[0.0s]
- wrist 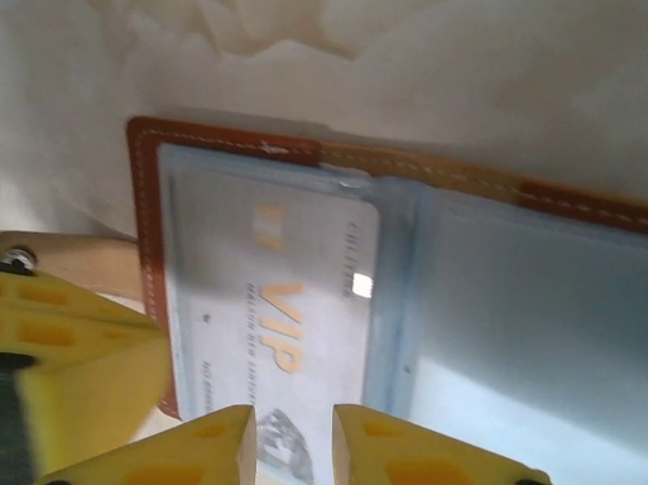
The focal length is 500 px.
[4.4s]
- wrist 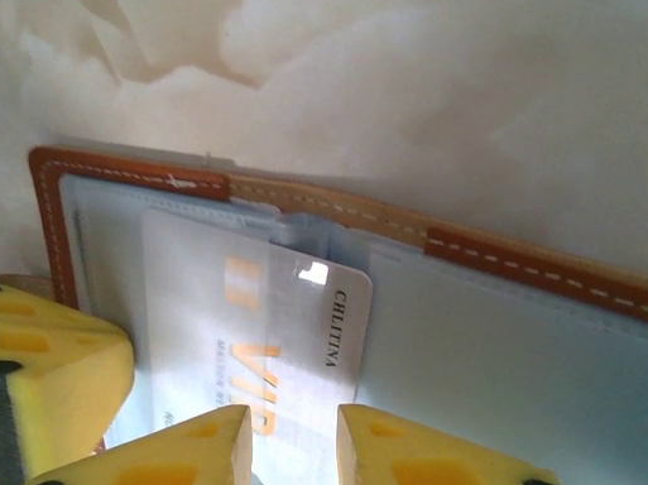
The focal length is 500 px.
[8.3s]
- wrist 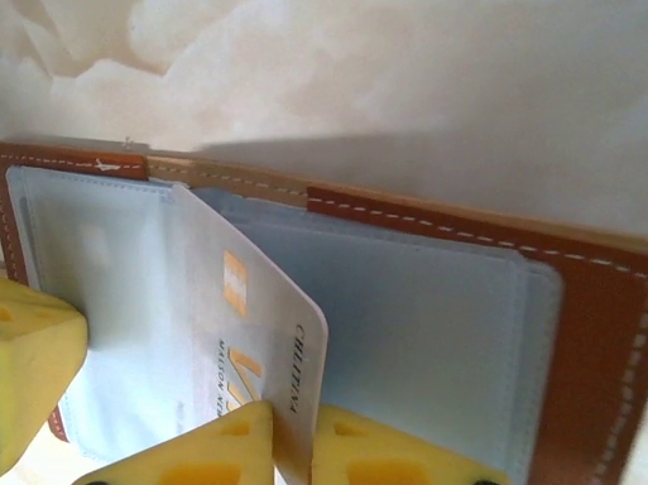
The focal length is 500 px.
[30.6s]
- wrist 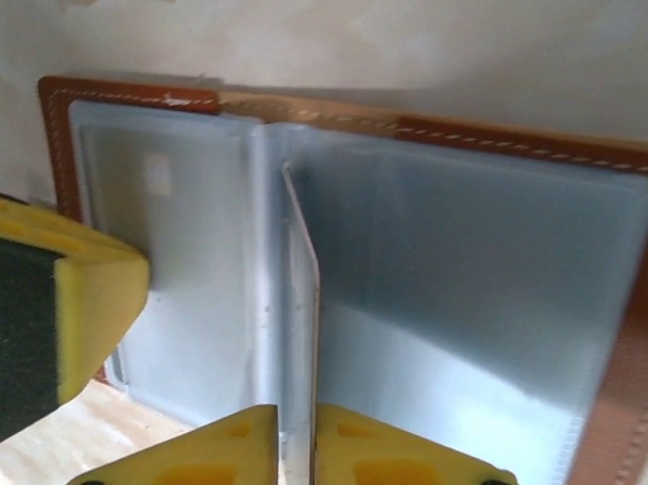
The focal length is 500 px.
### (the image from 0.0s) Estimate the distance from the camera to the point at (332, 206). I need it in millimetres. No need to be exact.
110

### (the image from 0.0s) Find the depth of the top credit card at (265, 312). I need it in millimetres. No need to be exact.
127

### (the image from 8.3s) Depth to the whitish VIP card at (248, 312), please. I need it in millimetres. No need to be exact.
94

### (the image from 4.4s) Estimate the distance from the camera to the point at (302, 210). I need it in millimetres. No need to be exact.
100

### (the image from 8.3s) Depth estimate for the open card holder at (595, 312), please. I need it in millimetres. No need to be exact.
86

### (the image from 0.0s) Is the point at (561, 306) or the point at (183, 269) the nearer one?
point at (561, 306)

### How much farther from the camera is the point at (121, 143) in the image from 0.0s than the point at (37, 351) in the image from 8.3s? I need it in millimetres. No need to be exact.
33

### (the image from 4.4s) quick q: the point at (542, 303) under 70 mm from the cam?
no

